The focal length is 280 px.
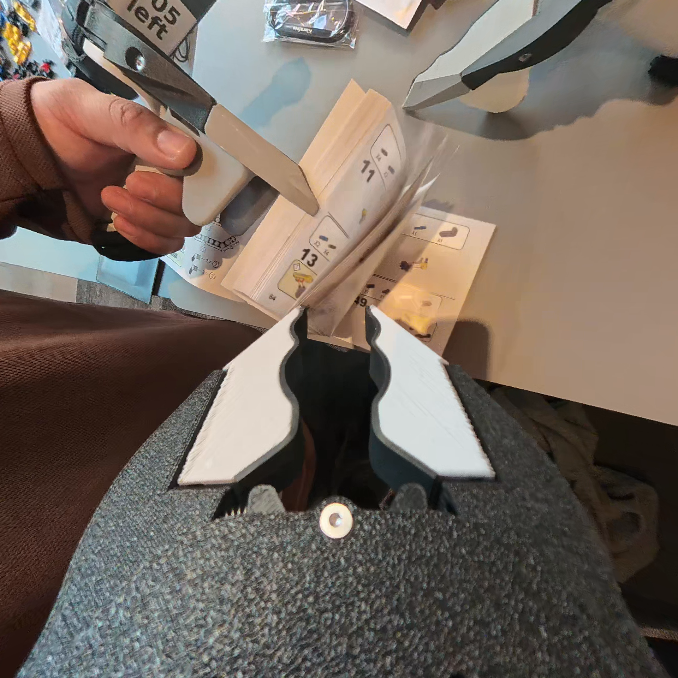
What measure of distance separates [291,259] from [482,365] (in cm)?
16.8

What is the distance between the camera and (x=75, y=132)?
0.152 metres

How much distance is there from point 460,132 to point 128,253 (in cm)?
26.1

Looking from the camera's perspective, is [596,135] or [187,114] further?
[596,135]

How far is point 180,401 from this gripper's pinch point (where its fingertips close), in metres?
0.133

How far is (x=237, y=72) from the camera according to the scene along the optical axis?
272 mm

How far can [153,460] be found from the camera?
0.215 ft

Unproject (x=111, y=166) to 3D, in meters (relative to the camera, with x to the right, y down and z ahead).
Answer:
(-0.136, -0.103, 0.170)

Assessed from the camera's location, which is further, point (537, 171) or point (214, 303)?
point (214, 303)

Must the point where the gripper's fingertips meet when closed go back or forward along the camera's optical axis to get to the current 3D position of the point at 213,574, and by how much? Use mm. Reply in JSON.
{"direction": "back", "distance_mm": 108}

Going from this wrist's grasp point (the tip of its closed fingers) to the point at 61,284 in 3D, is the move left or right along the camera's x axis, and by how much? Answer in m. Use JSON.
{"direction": "left", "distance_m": 1.384}

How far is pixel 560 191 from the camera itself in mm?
205

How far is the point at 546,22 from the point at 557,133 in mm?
87

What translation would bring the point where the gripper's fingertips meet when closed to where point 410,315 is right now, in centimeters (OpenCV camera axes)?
(6.0, -0.6, 8.5)

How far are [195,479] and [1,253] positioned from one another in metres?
0.747

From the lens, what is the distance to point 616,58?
0.629 feet

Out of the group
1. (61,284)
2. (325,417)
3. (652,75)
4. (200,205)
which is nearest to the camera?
(200,205)

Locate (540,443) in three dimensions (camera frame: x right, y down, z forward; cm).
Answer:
(27.3, 14.1, 38.5)

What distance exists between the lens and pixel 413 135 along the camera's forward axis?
23.1 cm

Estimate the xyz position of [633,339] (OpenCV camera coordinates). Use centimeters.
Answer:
(20.4, 0.0, 19.7)

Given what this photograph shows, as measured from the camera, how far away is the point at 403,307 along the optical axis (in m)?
0.239

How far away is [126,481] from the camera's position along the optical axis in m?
0.062

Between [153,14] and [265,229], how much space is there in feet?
0.485

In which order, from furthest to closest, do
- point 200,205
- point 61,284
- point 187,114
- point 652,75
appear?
point 61,284 → point 652,75 → point 200,205 → point 187,114

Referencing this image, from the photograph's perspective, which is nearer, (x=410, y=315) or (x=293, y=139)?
(x=410, y=315)

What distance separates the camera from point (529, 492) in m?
0.060

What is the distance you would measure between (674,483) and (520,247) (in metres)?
0.496
